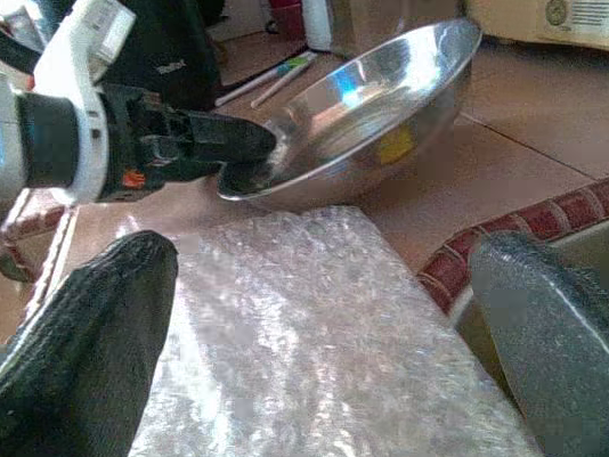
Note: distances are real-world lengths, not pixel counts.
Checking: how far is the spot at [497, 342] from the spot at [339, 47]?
around 0.458 m

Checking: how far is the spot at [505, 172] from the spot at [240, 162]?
around 0.161 m

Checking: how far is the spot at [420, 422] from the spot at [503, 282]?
around 0.043 m

